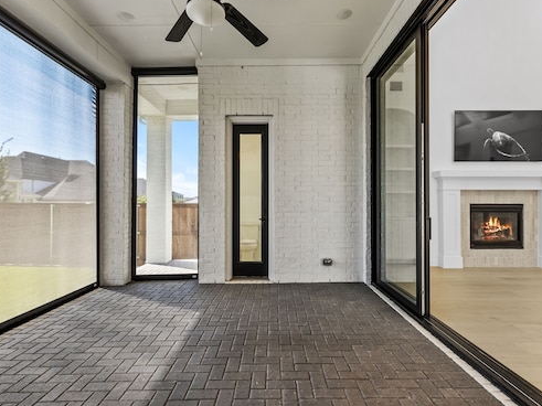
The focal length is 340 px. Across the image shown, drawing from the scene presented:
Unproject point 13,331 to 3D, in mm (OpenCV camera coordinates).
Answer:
(-2216, 1108, 2952)

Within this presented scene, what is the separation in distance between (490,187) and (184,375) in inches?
225

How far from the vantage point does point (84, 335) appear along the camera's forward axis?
282 cm

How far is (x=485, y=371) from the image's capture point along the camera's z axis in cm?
207

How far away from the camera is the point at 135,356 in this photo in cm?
241

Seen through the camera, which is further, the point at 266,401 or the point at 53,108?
the point at 53,108

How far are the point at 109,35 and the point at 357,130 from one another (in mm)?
3358

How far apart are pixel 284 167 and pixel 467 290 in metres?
2.79

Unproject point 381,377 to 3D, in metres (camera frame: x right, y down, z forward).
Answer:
(0.68, 1.07, 2.07)

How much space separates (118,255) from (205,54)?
298 centimetres

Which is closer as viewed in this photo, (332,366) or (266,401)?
(266,401)

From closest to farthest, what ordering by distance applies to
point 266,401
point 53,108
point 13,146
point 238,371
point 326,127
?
point 266,401
point 238,371
point 13,146
point 53,108
point 326,127

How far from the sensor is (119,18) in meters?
3.69

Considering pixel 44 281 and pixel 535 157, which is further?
pixel 535 157

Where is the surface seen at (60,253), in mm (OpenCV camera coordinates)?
(-2333, 555, 3781)

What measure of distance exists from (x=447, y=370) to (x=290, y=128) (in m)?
3.44

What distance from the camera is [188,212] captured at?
16.4ft

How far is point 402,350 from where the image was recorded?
2.45m

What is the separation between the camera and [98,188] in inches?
182

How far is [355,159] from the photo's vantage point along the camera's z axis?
187 inches

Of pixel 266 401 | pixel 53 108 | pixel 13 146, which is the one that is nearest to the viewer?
pixel 266 401

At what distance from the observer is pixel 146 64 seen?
484 cm

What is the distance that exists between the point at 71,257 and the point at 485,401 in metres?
4.12
